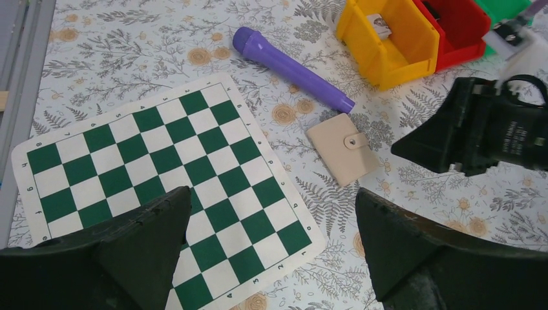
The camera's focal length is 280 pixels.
Pixel (90, 276): more than 10 cm from the lens or not? True or false?
Answer: False.
Please give distance of pixel (381, 154) from pixel (90, 276).
Answer: About 44.7 cm.
What's the distance from my viewpoint to pixel (411, 48)?
Answer: About 51.1 cm.
Please identify which of pixel (302, 13) and pixel (354, 168) is nearest the camera.
Answer: Pixel (354, 168).
How far from the camera would you say pixel (332, 77) is?
Answer: About 50.1 cm.
